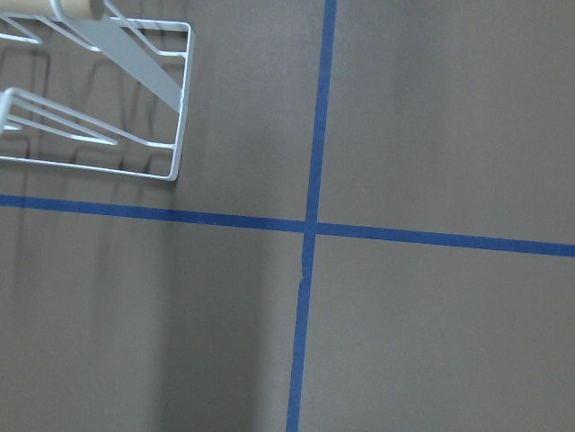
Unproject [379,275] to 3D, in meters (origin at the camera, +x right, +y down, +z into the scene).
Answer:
(0.076, 0.051, 0.344)

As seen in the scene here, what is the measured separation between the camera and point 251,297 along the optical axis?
1.148 ft

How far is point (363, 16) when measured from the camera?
34.9 cm

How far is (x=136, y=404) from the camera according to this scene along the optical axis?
354 millimetres

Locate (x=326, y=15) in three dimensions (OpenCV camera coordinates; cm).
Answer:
(3.3, -16.8, 35.1)

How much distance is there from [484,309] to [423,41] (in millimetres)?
227

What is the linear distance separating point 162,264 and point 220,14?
0.719ft

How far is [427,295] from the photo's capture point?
342 millimetres

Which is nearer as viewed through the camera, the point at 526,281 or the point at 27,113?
the point at 526,281

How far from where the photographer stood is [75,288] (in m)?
0.359

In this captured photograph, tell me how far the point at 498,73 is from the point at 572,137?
80 mm

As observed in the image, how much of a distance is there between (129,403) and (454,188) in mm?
328

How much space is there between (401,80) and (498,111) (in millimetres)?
83

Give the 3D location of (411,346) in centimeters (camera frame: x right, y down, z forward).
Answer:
(10.1, 10.8, 34.2)

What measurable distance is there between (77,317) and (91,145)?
0.149m

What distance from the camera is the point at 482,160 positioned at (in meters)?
0.341

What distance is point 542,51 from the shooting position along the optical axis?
34.0 cm

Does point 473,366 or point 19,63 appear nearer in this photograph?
point 473,366

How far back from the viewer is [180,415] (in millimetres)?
351

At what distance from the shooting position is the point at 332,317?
1.134 ft

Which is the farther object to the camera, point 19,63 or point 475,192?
point 19,63
